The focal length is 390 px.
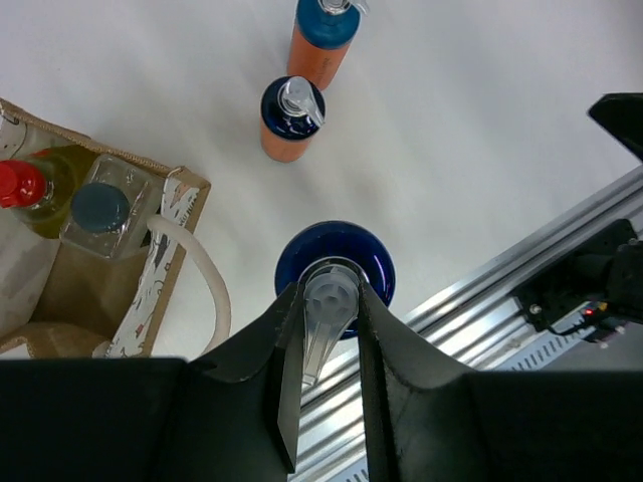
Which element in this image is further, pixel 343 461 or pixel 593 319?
pixel 593 319

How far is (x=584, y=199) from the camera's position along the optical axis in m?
0.537

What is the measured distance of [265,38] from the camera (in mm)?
456

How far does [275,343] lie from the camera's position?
89 mm

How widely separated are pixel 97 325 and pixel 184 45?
0.331m

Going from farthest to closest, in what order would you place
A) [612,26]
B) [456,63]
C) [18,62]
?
[612,26], [456,63], [18,62]

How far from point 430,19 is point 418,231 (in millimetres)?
266

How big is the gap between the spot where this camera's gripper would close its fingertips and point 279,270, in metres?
0.033

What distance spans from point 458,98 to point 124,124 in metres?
0.404

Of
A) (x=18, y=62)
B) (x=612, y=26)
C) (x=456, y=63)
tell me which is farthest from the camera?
(x=612, y=26)

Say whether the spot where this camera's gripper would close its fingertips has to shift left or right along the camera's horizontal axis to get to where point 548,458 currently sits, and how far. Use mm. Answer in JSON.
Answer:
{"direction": "right", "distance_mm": 16}

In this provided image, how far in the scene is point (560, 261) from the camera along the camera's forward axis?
52.4 centimetres

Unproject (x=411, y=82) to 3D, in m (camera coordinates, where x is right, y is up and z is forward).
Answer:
(0.106, 0.198, 0.488)

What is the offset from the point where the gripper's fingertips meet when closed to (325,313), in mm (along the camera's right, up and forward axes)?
(-2, -7, -8)

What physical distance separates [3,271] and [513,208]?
0.563 m

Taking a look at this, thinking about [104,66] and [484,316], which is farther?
[484,316]

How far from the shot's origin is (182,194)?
39.5 centimetres

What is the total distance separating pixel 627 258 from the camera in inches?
16.71

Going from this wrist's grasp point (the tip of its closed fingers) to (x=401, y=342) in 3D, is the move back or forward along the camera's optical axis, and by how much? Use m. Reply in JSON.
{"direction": "back", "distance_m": 0.060}

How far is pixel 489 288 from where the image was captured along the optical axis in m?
0.520

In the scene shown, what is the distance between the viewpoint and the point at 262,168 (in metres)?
0.463

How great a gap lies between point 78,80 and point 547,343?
2.187ft

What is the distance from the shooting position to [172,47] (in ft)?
1.442

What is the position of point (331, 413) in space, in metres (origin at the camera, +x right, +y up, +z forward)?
(0.006, -0.216, 0.492)

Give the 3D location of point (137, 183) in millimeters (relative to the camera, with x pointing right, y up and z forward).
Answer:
(-141, 43, 290)

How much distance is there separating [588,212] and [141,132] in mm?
586

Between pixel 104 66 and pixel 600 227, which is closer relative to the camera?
pixel 104 66
